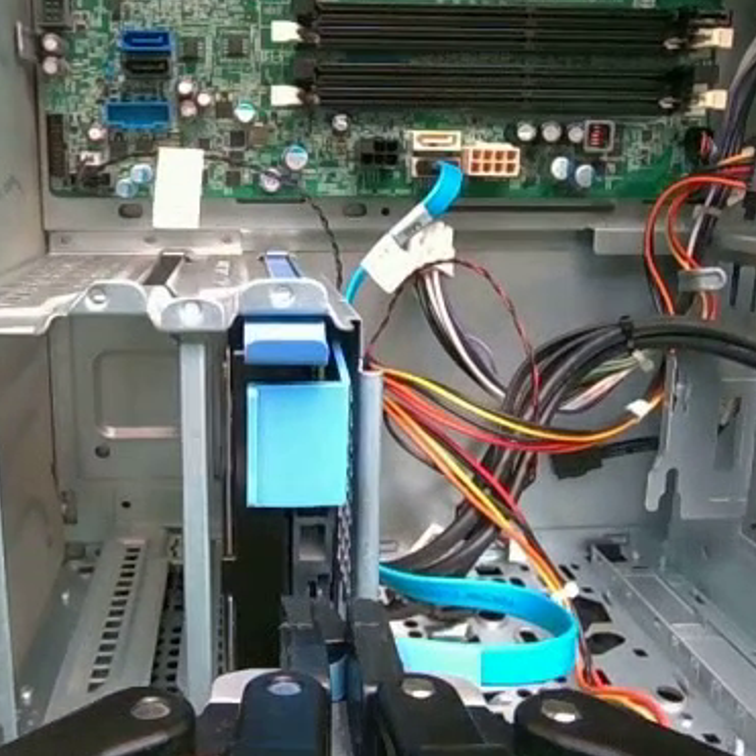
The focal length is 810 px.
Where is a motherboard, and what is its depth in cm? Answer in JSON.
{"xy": [347, 7], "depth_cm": 27.6}
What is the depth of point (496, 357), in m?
0.321
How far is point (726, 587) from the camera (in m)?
0.292
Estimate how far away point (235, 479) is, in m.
0.168
